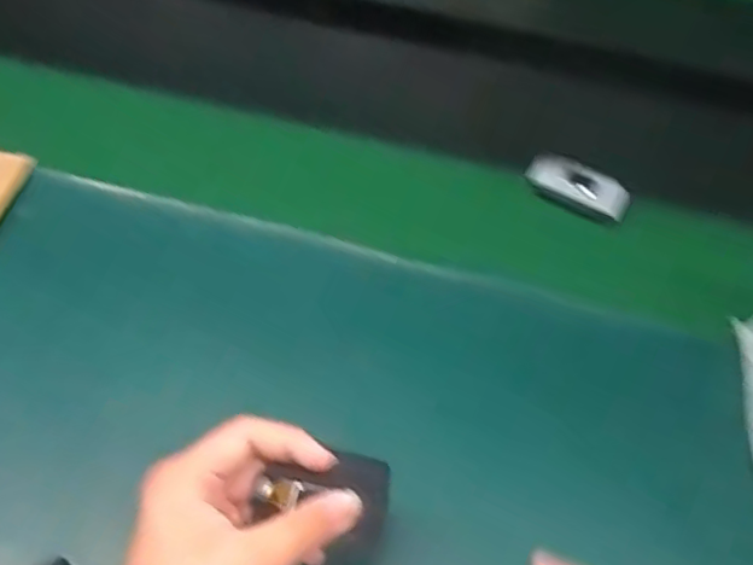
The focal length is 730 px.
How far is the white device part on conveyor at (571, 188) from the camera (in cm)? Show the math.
Endpoints: (528, 165), (626, 211)
Physical size ≈ 9.1 cm
Size in pixels = √((626 - 528)² + (211 - 165)²) = 108 px
Depth = focal length × physical size / size in pixels = 730 × 9.1 / 108 = 61.5 cm
